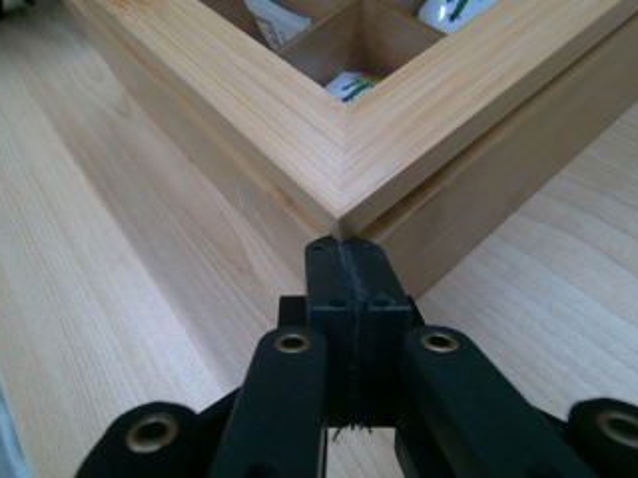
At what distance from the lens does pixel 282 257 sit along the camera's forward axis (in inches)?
7.62

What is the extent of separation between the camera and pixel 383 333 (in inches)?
2.97

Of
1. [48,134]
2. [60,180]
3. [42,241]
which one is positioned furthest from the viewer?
[48,134]

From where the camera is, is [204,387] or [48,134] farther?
[48,134]

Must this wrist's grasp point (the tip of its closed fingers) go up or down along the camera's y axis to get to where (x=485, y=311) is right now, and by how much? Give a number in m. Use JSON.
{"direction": "down", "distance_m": 0.022}

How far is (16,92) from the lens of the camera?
0.979 feet

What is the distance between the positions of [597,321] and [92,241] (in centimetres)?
23.1

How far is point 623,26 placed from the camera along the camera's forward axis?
5.39 inches

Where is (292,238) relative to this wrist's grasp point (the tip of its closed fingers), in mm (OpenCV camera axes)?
(-14, -7, 30)

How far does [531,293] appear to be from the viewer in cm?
17.4

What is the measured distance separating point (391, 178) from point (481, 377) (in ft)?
0.18

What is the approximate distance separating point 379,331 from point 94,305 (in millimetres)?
175

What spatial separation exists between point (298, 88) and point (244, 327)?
106mm

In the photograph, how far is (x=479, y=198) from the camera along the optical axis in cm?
14.9

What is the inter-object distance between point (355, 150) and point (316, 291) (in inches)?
1.81

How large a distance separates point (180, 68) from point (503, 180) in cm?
11.2

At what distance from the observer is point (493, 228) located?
184mm

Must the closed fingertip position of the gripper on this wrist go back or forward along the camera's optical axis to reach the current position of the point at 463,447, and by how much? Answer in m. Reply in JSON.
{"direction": "back", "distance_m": 0.061}

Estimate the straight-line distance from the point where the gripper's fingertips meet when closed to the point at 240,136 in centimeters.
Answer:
4.7

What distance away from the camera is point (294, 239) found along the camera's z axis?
13.8cm

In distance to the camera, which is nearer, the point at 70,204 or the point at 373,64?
the point at 373,64

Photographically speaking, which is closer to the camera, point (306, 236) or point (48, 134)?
point (306, 236)

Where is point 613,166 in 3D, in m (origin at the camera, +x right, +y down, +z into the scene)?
(0.130, -0.032, 0.195)

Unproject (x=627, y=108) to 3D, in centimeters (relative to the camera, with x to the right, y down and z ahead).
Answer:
(14.3, -6.1, 20.5)

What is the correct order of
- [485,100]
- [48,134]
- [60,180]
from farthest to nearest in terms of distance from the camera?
[48,134], [60,180], [485,100]

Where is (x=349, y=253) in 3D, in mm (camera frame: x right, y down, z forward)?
(6, 3, 91)

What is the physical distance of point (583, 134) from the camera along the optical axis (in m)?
0.18
